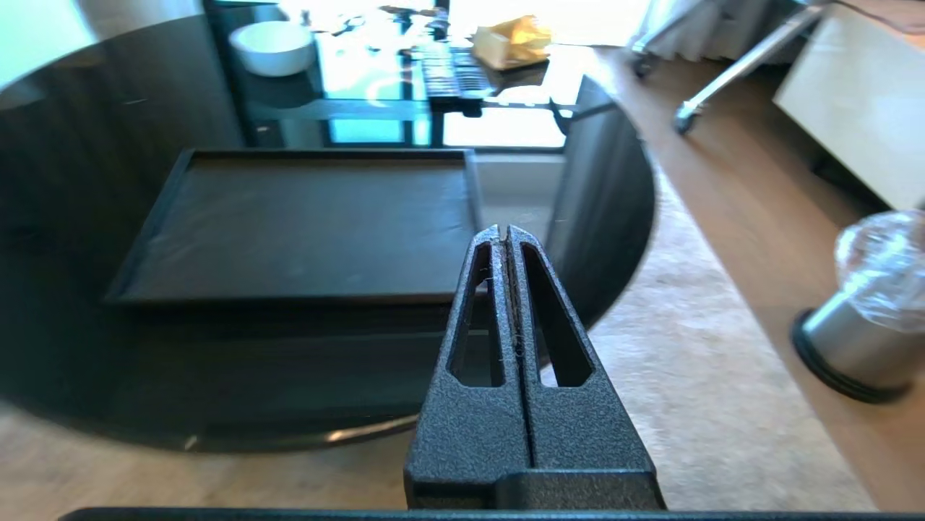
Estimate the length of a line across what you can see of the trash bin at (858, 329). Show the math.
True span ≈ 35.6 cm
Edge pixels: (858, 223), (858, 399)
Span in the image = 399 - 223 = 176 px
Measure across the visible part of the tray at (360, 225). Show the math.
True span ≈ 37.0 cm
Edge pixels: (142, 227), (481, 224)
Span in the image = √((481 - 142)² + (227 - 224)²) = 339 px
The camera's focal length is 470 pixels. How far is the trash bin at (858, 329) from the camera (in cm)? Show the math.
Distance from the camera = focal length · true span / span in the image = 470 · 35.6 / 176 = 95.1 cm
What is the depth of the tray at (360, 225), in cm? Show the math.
Distance from the camera = focal length · true span / span in the image = 470 · 37.0 / 339 = 51.3 cm
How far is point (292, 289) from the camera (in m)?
0.464
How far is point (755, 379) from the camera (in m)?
0.956
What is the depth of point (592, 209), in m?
0.580
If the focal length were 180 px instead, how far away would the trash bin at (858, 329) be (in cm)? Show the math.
Distance from the camera = focal length · true span / span in the image = 180 · 35.6 / 176 = 36.4 cm
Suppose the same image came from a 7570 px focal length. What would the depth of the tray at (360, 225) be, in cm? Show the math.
Distance from the camera = focal length · true span / span in the image = 7570 · 37.0 / 339 = 826.2 cm
